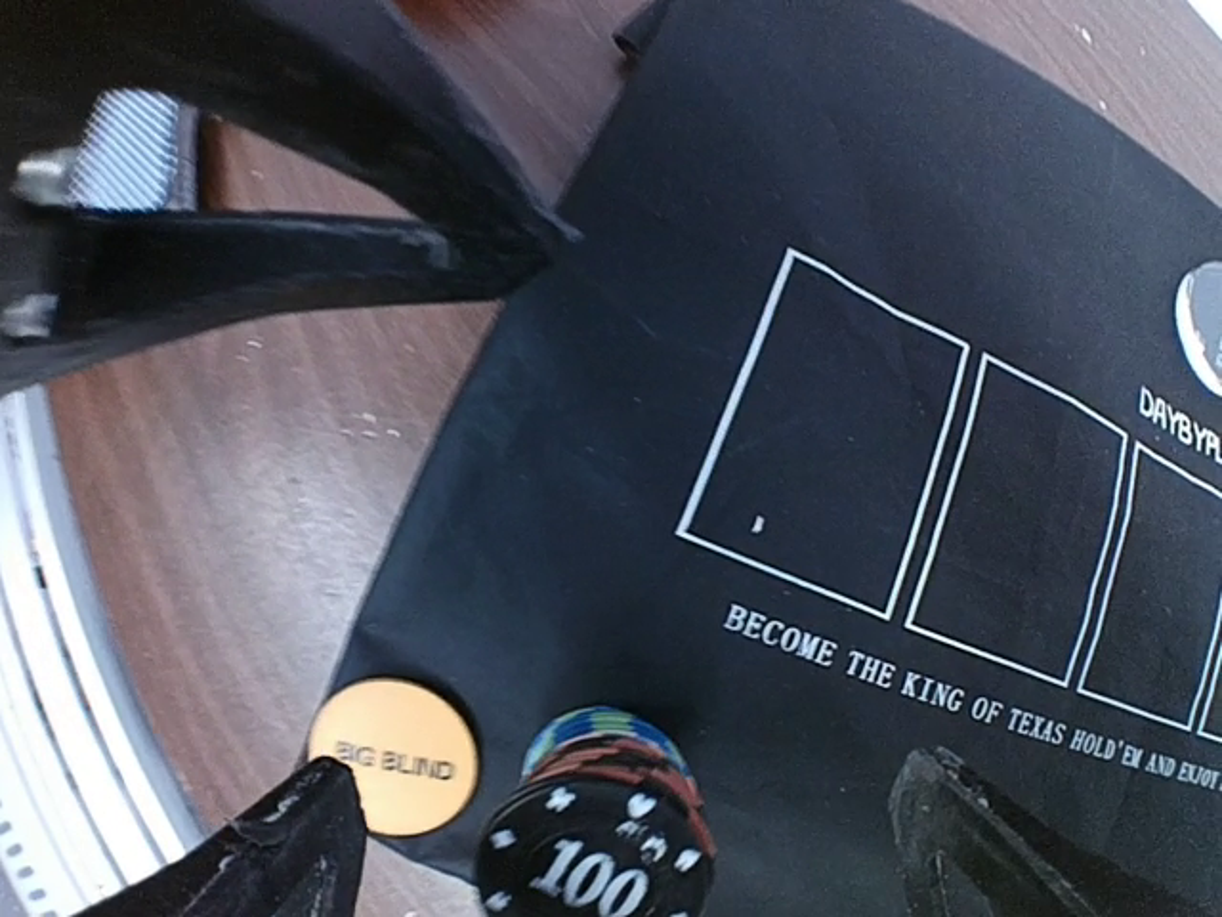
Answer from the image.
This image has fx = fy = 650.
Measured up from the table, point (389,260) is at 4.7 inches.
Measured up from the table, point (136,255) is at 5.4 inches.
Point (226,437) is 0.0 inches above the table.
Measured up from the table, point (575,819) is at 3.5 inches.
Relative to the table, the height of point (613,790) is 3.5 inches.
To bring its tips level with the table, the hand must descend 3.5 inches.
